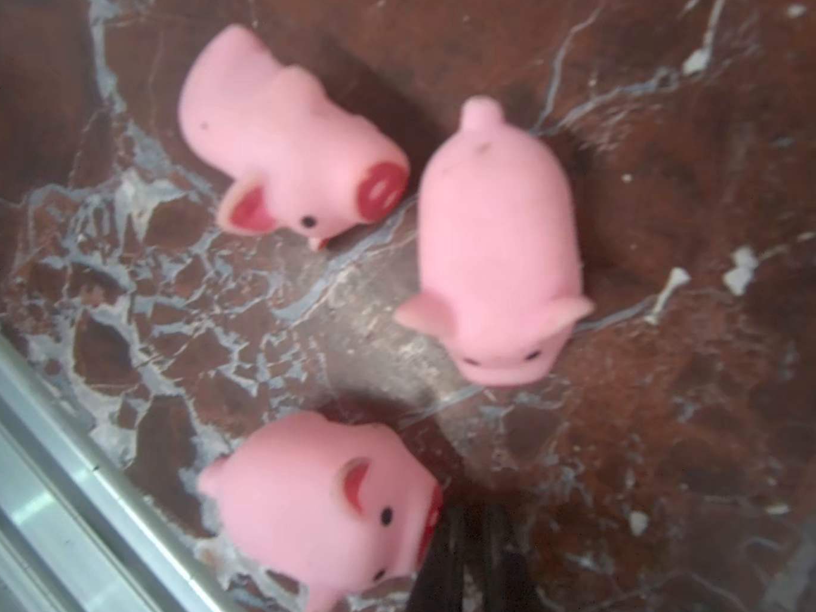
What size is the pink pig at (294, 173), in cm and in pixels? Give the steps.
Physical size: about 4.1 cm
Edges: (184, 83), (356, 224)
Size in the image = sqrt((356 - 184)^2 + (224 - 83)^2) = 222 px
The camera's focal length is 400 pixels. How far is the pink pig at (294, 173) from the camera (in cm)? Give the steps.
Depth = focal length * physical size / size in the image = 400 * 4.1 / 222 = 7.4 cm
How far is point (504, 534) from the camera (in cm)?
8.3
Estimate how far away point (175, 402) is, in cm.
11.6
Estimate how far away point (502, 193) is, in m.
0.07
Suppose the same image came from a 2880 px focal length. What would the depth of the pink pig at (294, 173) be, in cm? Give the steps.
Depth = focal length * physical size / size in the image = 2880 * 4.1 / 222 = 53.2 cm
